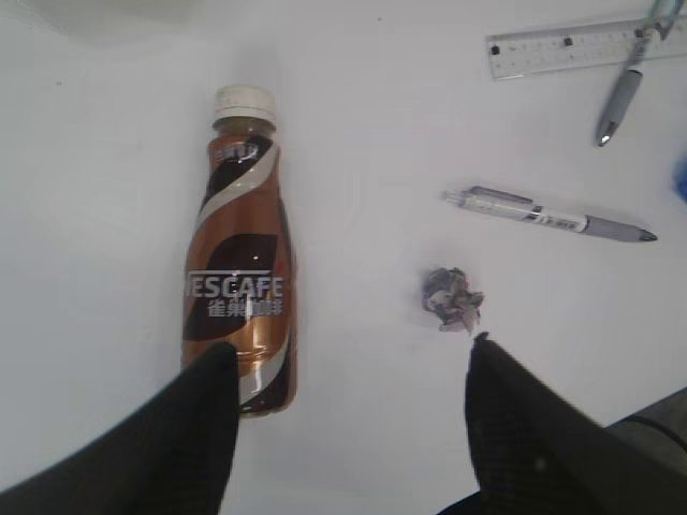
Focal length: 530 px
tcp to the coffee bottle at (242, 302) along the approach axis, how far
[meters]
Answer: 0.120 meters
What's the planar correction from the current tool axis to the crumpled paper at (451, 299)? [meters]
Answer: 0.059 meters right / 0.069 meters down
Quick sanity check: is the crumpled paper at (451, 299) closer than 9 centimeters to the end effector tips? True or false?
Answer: false
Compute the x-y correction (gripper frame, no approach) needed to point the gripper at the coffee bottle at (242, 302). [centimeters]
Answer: 5.1 centimeters left / 4.3 centimeters down
